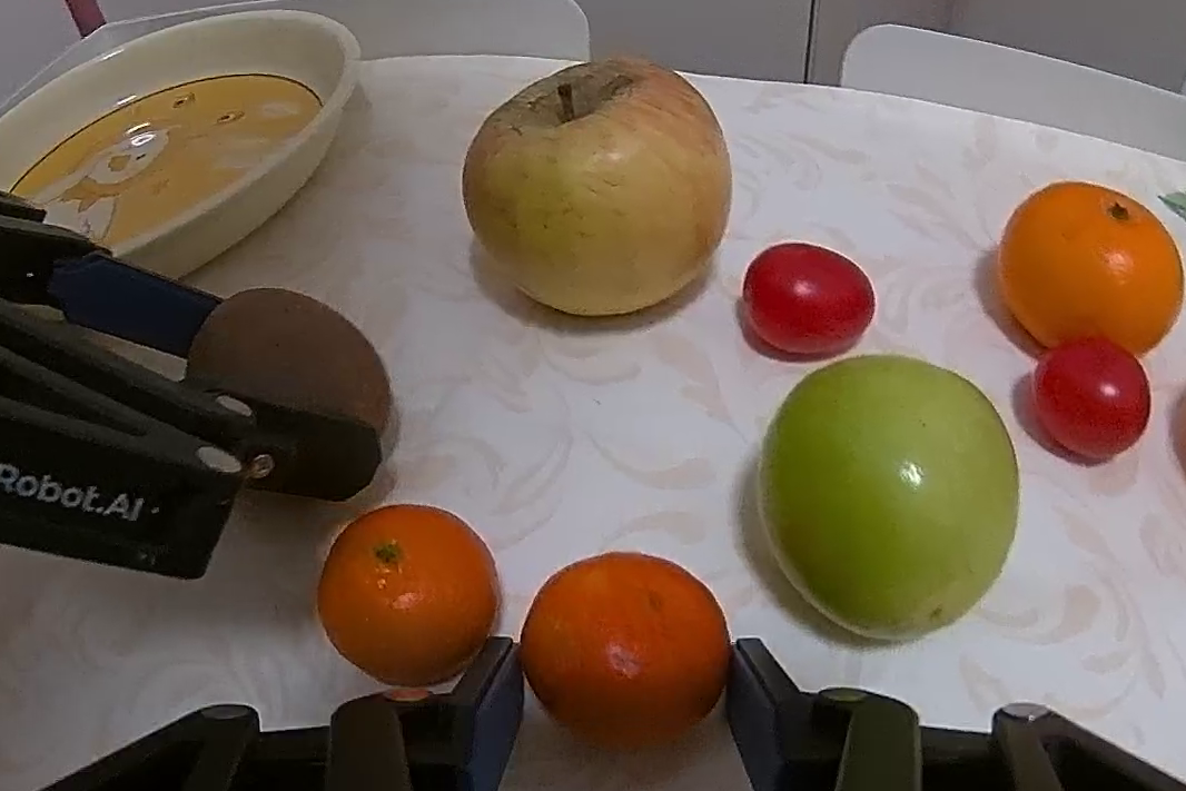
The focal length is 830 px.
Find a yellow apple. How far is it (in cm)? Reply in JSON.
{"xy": [595, 181], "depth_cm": 18.8}
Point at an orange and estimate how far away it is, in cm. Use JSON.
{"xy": [1084, 261], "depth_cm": 19.5}
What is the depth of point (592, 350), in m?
0.23
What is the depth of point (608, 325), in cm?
23.2
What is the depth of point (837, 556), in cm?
14.8
